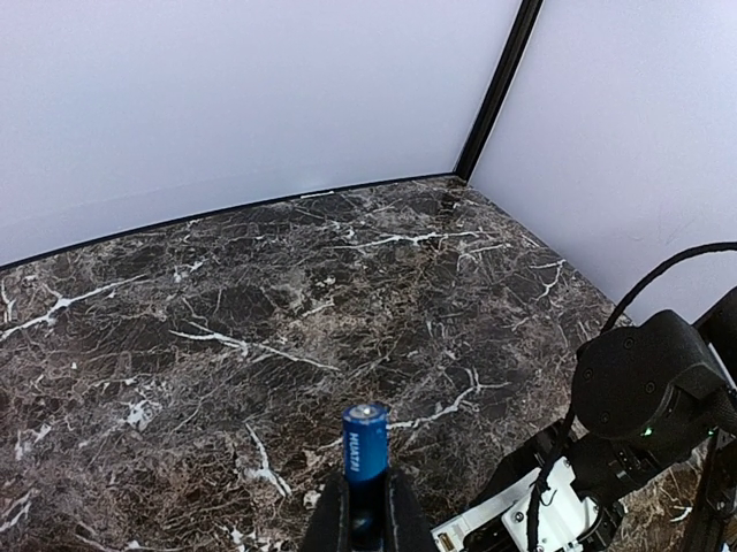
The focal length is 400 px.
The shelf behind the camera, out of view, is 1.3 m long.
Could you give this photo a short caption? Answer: A robot gripper holds a blue battery above a dark marbled surface with white veins.
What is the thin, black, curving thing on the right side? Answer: A black cable
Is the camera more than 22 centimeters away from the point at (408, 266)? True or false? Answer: True.
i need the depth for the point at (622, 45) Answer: 52.6 centimeters.
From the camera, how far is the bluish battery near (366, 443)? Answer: 8.4 centimeters.
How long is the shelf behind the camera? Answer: 1.3 m
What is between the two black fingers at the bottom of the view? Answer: A blue battery
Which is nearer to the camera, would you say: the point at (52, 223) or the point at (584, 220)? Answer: The point at (52, 223).
